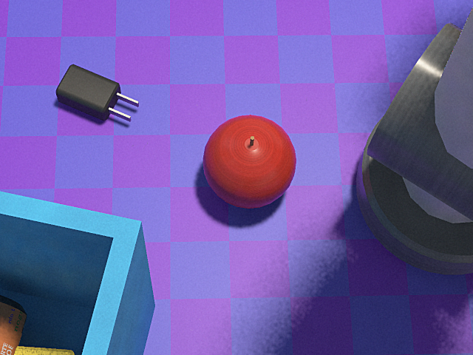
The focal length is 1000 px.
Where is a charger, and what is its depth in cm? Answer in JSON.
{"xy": [91, 93], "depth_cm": 69.7}
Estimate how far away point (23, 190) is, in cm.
68.8
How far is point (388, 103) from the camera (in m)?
0.722
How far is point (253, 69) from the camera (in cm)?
72.9
